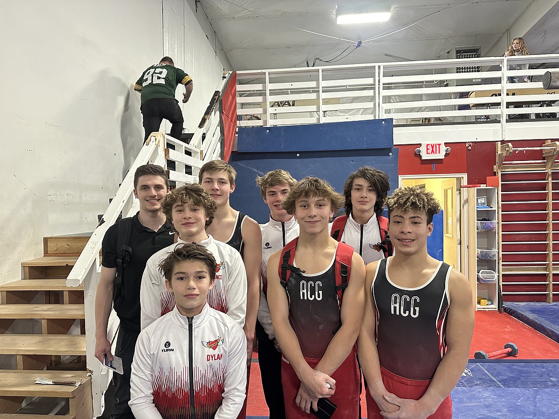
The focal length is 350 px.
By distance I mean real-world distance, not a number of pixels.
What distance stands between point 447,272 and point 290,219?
963 mm

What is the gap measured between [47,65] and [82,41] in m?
0.80

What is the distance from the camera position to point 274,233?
2.20 m

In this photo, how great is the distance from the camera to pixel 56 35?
12.4 ft

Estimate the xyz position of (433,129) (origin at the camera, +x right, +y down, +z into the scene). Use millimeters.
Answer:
(2767, -1434, 6326)

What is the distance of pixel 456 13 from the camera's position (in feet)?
29.6

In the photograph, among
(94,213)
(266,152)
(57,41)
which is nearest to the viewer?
(57,41)

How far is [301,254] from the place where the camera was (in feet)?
5.81

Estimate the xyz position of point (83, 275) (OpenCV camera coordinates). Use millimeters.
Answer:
(-1290, 437, 2316)

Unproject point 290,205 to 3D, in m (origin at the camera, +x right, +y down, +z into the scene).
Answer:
(0.06, -0.02, 1.83)

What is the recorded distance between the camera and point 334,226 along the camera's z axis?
226 cm

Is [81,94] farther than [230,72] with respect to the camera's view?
No

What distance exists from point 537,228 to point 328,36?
7244 mm

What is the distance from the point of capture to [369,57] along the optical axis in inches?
451

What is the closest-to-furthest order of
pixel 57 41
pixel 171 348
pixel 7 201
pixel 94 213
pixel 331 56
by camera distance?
pixel 171 348, pixel 7 201, pixel 57 41, pixel 94 213, pixel 331 56

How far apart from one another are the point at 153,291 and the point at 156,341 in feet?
0.79

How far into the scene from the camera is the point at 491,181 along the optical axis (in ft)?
20.5

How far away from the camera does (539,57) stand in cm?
622

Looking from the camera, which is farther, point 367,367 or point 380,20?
point 380,20

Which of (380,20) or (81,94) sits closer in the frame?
(81,94)

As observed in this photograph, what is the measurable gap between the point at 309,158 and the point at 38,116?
356 cm

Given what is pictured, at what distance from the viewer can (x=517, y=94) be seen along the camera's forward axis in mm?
6952

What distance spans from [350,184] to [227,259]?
3.13 feet
